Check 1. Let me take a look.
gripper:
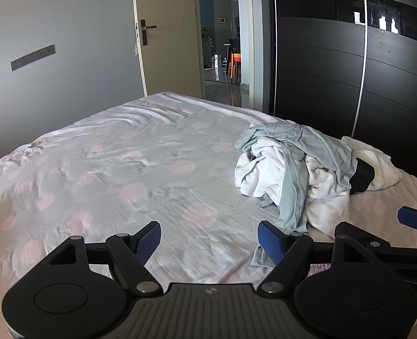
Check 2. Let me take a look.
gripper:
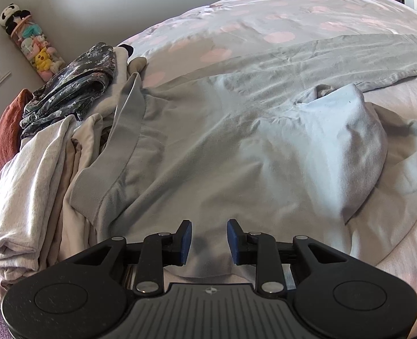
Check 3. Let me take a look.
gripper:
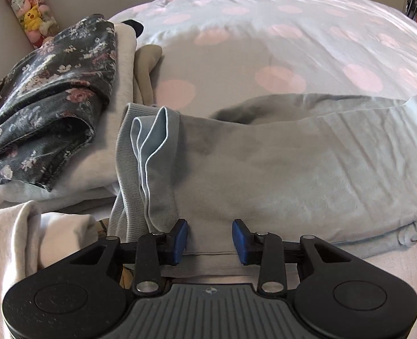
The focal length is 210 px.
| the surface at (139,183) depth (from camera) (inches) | 5.4 |
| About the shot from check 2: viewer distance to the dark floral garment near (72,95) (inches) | 11.9 |
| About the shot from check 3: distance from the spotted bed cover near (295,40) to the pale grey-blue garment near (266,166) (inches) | 12.1 |
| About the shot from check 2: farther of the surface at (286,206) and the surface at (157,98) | surface at (157,98) |
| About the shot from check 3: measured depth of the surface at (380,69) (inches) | 10.3 |
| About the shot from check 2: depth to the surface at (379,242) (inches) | 5.2 |
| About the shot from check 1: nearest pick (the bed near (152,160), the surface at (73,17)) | bed near (152,160) |
